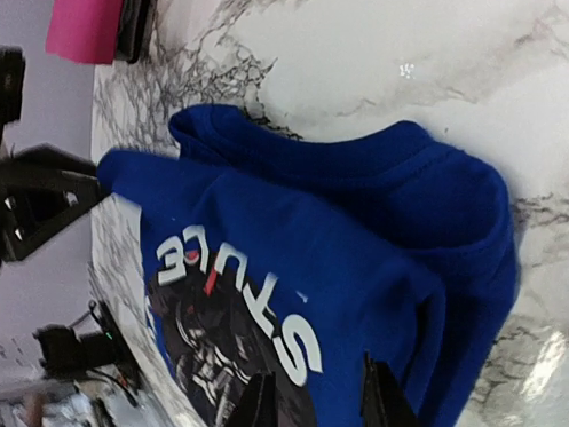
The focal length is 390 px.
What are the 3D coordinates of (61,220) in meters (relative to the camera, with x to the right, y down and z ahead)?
(-0.149, 0.006, 0.235)

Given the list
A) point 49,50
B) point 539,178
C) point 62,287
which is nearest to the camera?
point 539,178

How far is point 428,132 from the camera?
0.139 meters

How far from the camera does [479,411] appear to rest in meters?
0.131

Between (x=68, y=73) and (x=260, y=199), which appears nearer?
(x=260, y=199)

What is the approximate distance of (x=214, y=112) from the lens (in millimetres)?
234

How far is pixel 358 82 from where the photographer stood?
16.2 cm

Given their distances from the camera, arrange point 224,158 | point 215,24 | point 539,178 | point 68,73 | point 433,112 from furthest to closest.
point 68,73 > point 215,24 > point 224,158 > point 433,112 > point 539,178

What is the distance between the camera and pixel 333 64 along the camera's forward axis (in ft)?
0.567

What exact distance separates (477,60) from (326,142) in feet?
0.267

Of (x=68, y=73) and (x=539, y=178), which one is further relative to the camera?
(x=68, y=73)

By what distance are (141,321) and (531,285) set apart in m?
0.466

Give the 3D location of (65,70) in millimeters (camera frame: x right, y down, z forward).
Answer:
(-392, -247, 596)

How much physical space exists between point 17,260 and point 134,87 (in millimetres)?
247

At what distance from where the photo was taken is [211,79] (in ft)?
0.866

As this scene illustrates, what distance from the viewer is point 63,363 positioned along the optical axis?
1.717ft

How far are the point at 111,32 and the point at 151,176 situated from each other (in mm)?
218

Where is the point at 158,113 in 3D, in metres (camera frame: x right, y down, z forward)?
(-0.119, -0.092, 0.349)

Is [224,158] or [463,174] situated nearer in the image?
[463,174]

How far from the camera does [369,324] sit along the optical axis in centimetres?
12.3

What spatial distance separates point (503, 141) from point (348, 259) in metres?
0.067

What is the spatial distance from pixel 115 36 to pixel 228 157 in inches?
9.02

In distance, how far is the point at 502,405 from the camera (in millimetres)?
123
